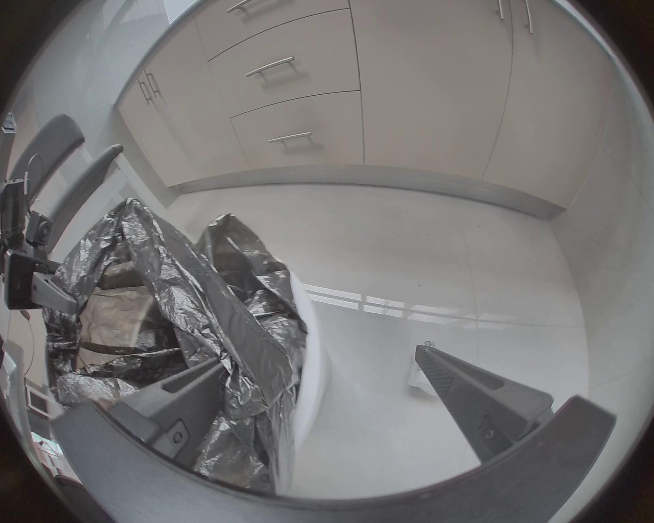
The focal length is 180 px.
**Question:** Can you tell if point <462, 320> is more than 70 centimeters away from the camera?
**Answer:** No

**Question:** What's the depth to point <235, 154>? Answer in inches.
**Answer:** 23.3 inches

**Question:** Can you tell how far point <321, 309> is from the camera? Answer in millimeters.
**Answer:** 385 millimeters

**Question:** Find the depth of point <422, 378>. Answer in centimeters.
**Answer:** 23.0 centimeters

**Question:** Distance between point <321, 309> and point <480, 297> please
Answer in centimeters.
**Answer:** 37.9 centimeters

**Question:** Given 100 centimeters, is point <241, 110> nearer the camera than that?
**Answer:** Yes

